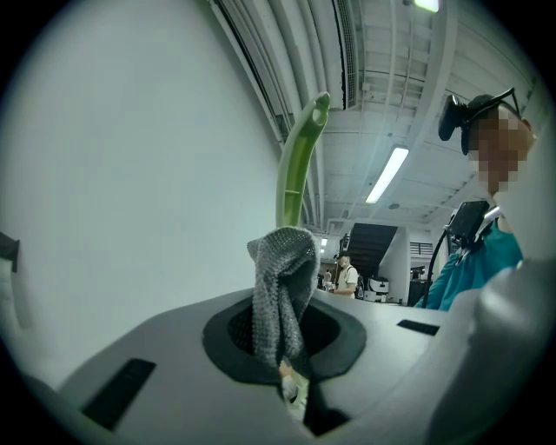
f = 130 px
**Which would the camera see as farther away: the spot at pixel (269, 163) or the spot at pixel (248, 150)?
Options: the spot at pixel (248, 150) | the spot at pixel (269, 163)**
the spot at pixel (269, 163)

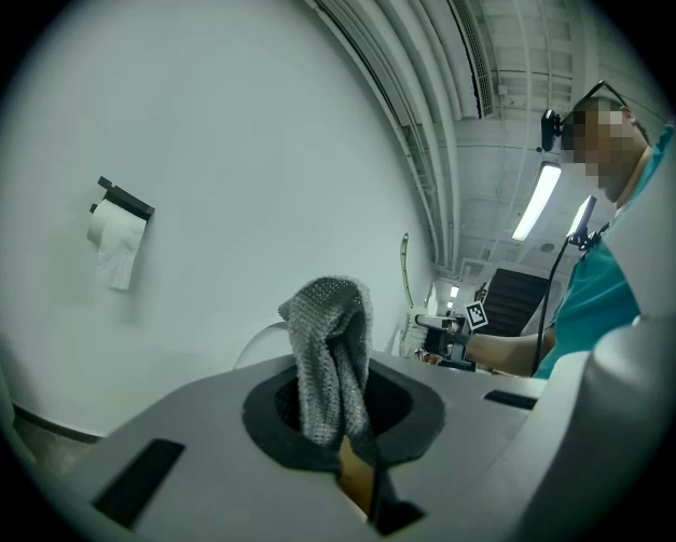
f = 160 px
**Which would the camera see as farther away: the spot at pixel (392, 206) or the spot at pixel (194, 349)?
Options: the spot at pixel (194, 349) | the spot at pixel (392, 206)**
the spot at pixel (392, 206)

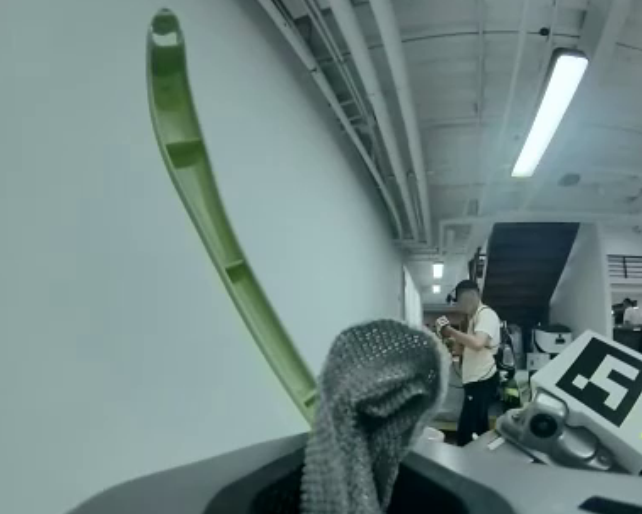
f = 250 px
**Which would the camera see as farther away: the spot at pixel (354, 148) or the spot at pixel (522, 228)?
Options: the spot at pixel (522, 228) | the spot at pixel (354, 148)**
the spot at pixel (522, 228)

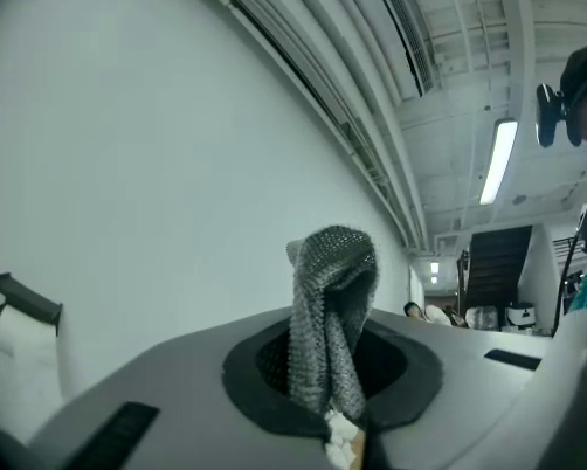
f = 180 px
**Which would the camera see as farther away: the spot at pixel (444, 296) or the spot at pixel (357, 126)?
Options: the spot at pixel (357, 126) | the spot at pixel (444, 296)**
the spot at pixel (444, 296)

